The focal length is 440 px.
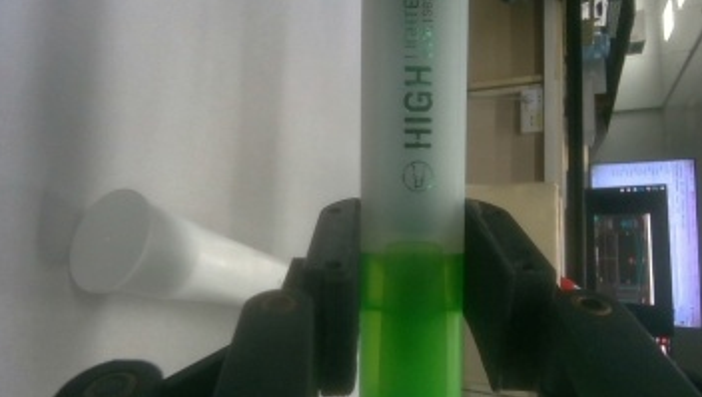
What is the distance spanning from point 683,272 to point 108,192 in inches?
167.45

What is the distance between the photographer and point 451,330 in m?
0.079

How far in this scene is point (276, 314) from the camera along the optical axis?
0.213 feet

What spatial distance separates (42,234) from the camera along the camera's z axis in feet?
0.367

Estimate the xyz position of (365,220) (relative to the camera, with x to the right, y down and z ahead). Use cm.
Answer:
(0.3, 0.4, 8.4)

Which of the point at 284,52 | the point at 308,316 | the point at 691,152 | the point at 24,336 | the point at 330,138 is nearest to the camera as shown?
the point at 308,316

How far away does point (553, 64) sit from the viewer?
142.1cm

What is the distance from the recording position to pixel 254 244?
18.4cm

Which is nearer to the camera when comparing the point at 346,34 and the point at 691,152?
the point at 346,34

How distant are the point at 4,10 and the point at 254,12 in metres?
0.096

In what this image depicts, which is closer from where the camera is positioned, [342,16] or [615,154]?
[342,16]

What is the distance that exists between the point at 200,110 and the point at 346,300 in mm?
115

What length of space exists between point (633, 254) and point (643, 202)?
0.212m

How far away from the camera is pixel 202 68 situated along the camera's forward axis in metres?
0.161

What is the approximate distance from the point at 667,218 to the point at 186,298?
1979 mm

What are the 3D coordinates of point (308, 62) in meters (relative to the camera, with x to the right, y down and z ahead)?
(-0.022, -0.069, 0.223)

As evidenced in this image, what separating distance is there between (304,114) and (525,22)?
161.3cm

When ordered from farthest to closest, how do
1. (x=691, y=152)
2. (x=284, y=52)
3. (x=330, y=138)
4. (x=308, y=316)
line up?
(x=691, y=152), (x=330, y=138), (x=284, y=52), (x=308, y=316)

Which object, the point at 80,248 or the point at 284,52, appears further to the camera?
the point at 284,52

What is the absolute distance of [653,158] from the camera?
3556 mm

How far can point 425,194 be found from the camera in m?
0.079

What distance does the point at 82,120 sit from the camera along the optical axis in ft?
0.399

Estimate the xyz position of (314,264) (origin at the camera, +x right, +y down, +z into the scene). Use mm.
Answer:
(-6, 11, 73)
